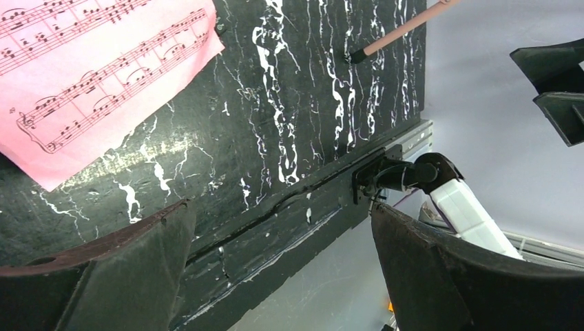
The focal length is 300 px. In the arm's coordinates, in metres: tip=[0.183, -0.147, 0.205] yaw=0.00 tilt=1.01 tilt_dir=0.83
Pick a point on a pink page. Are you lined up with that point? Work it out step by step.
Pink page: at (102, 56)
Going straight down, the gripper lands at: (134, 158)
Offset right in the picture ≈ -0.027 m
Offset up in the picture ≈ 0.083 m
Picture right, in the arm's axes = (cos(yaw), sin(yaw)) = (cos(0.00), sin(0.00)) = (1.000, 0.000)
Picture up, in the arm's axes = (-sin(yaw), cos(yaw)) = (0.000, 1.000)
Move = offset right × picture right + offset up × picture up = -0.027 × (1.000, 0.000) + 0.083 × (0.000, 1.000) = (-0.027, 0.083) m
Goal = tip + move = (0.183, -0.147) + (-0.027, 0.083) = (0.156, -0.064) m
Distance to move = √((-0.027)² + 0.083²) = 0.087 m
Lined up (within 0.02 m)? 0.087 ≥ 0.02, so no
